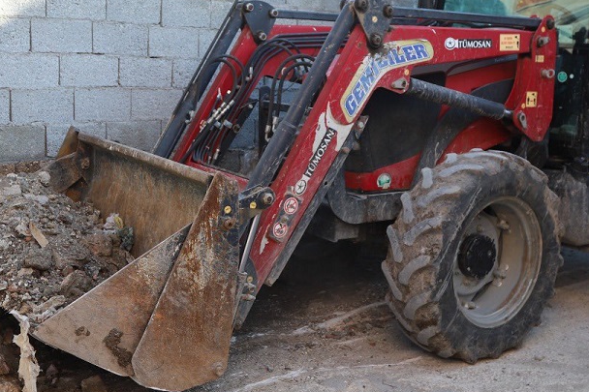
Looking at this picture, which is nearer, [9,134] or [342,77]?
[342,77]

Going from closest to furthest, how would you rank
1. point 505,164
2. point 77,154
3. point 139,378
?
point 139,378 < point 505,164 < point 77,154

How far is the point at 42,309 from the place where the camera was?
3784 mm

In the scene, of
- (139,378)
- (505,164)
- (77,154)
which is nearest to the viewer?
(139,378)

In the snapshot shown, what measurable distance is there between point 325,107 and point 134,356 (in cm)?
144

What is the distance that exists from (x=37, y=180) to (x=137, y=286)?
1.82 metres

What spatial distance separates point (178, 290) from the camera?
356cm

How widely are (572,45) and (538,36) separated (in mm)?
359

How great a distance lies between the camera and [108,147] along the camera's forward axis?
4875mm

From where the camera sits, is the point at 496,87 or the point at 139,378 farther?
the point at 496,87

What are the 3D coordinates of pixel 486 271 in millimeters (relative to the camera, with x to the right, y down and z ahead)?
(1011, 395, 4604)

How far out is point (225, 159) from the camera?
5093mm

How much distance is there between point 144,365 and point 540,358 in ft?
7.18

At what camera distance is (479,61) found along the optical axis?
4.95m

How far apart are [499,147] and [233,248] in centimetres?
222

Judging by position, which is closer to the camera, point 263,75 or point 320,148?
point 320,148

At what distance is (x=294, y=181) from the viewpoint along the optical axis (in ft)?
13.2

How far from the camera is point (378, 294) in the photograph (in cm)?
559

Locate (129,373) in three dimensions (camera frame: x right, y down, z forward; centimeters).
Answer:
(-66, 71, 352)

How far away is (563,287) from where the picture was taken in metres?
5.83

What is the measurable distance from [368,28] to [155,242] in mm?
1486

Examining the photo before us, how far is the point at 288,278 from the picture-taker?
5842mm

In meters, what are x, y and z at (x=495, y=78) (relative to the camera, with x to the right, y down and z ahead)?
(1.17, -0.68, 5.04)
